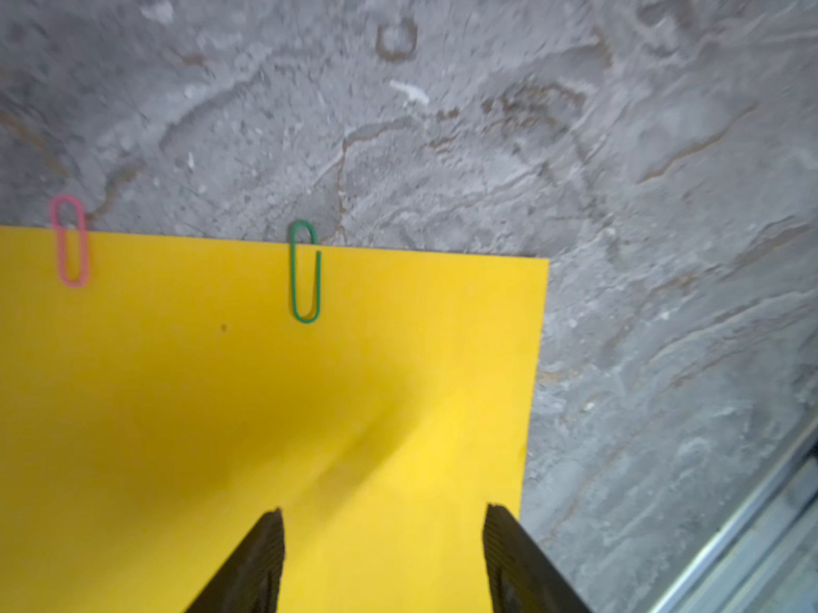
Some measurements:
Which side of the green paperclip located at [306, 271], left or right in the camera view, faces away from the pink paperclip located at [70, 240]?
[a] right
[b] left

a

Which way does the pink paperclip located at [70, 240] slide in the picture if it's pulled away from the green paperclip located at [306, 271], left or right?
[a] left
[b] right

a

